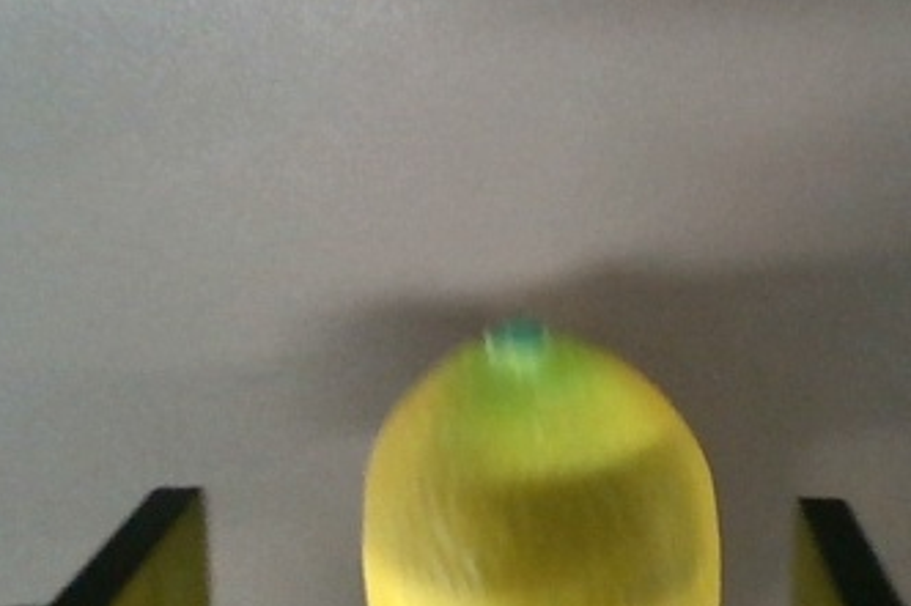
From the tips of the fingers, how far is it to the lemon (meters)? Roughly is fine.
Answer:
0.02 metres.
